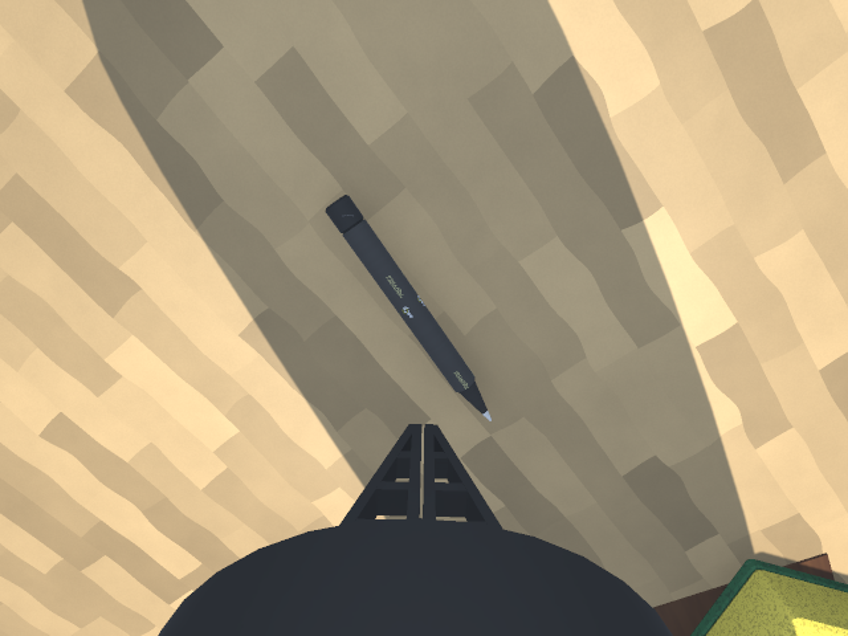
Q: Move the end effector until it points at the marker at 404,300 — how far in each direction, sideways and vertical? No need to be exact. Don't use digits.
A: left: one centimetre, up: three centimetres
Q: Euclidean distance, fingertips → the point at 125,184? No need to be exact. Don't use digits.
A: sixteen centimetres
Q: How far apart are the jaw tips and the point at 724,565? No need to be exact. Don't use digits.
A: twenty-two centimetres
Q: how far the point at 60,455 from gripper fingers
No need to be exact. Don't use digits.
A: twenty-one centimetres
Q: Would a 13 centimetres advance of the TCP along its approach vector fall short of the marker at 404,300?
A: no
